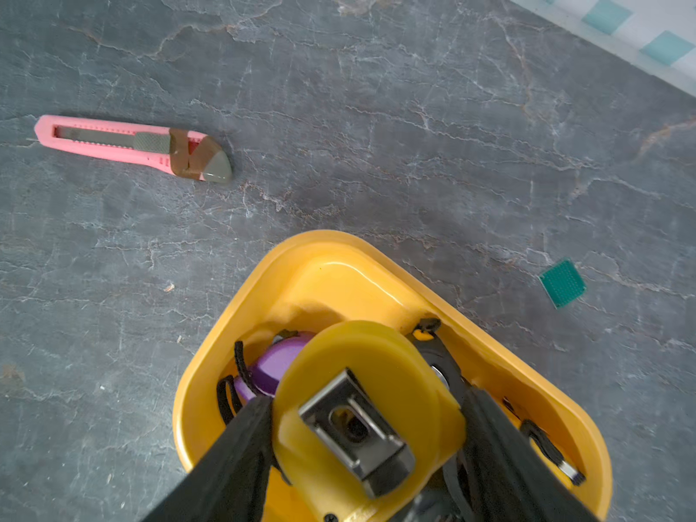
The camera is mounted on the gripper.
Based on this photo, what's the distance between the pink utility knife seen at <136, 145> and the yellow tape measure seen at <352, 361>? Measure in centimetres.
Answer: 24.9 centimetres.
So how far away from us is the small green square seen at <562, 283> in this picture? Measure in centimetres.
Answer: 23.0 centimetres.
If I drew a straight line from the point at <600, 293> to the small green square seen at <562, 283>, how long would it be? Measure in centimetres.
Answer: 3.3 centimetres.
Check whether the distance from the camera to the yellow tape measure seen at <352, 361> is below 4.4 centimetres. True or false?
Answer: False.
